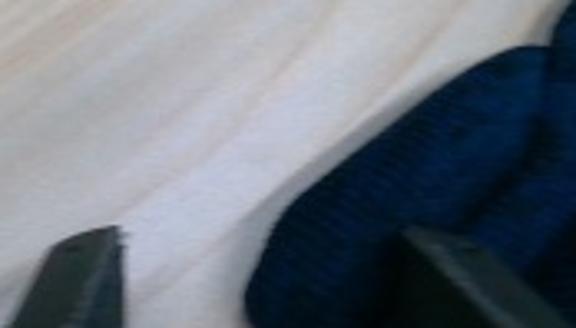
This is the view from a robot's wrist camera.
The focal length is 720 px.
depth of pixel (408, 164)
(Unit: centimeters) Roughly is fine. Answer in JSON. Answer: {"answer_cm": 11}
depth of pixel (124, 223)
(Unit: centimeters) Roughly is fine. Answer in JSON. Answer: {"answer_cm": 12}
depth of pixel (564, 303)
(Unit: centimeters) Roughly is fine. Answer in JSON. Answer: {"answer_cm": 10}
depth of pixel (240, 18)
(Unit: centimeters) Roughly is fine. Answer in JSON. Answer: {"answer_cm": 15}
